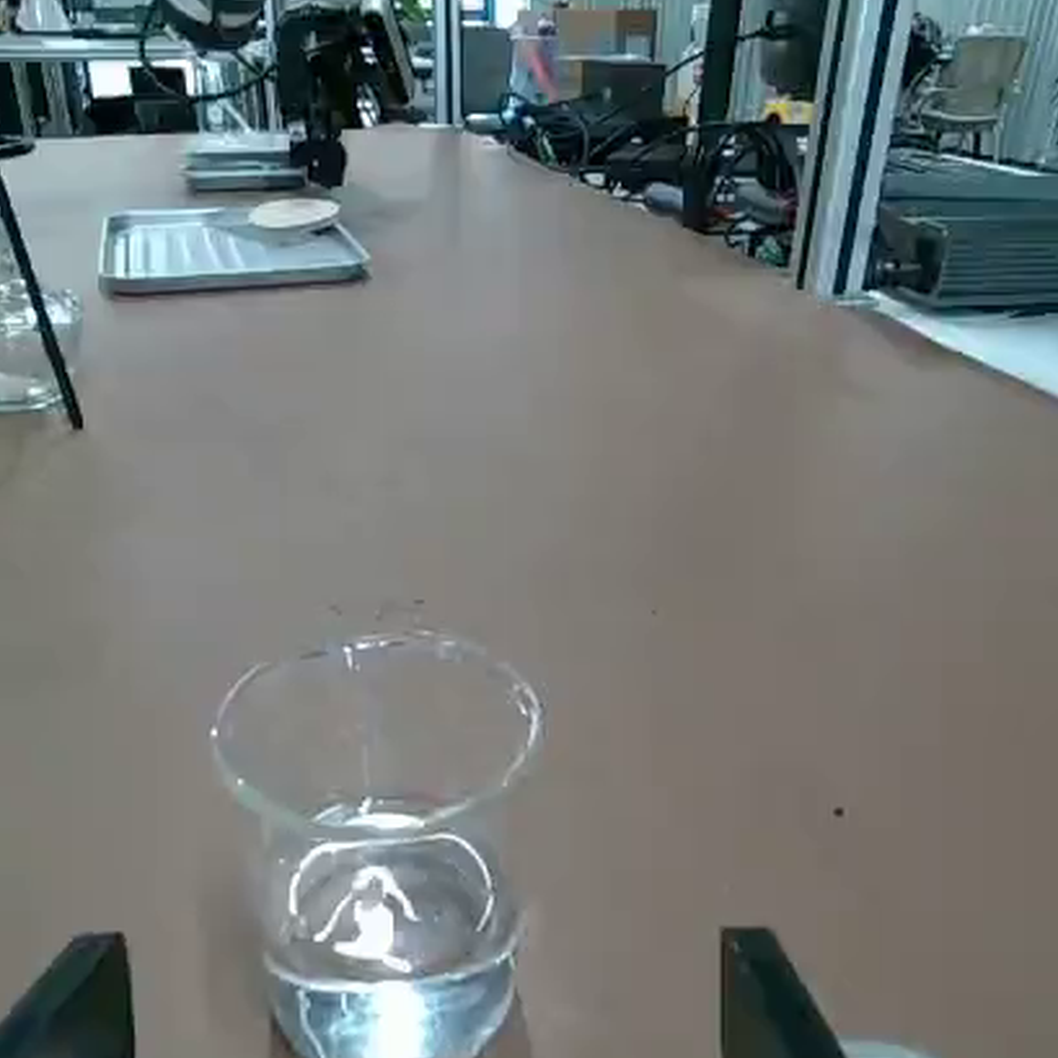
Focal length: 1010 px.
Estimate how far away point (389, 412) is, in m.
0.52
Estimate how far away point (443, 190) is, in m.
1.13
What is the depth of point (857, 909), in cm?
23.4
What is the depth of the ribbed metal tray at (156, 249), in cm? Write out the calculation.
True size ≈ 20.6 cm
Opposite edges: (98, 253), (357, 244)
Apparent size = √((357 - 98)² + (253 - 244)²) = 259 px
Depth = focal length × true size / apparent size = 1010 × 20.6 / 259 = 80.3 cm
